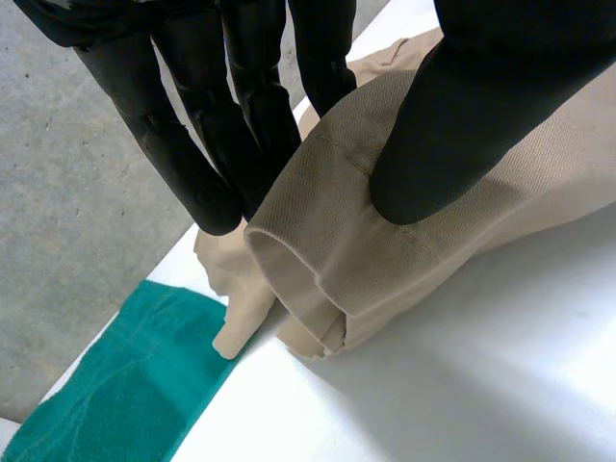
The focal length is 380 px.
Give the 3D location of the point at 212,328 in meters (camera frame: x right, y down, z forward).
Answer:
(-0.108, 0.105, 0.420)

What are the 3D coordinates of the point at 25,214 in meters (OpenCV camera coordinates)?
(-0.425, -0.030, 0.561)

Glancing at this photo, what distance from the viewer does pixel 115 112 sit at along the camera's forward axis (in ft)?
1.941

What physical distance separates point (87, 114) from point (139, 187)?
132 millimetres

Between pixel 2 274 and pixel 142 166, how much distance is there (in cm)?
26.1

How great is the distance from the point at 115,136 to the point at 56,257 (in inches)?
8.42

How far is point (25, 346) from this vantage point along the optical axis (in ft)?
1.962

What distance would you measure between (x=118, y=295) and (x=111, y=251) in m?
0.082

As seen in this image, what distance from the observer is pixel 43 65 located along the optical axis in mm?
533

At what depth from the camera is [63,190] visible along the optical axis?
57.9cm

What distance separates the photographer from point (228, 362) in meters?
0.371

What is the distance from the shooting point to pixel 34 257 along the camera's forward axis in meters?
0.578

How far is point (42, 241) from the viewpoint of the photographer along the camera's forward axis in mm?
580

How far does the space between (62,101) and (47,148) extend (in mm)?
73

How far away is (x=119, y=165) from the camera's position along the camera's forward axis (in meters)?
0.612

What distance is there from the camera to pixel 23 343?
1.954ft

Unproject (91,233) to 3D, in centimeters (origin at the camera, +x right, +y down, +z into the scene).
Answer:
(-35.4, -0.1, 61.3)

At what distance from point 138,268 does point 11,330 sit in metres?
0.203
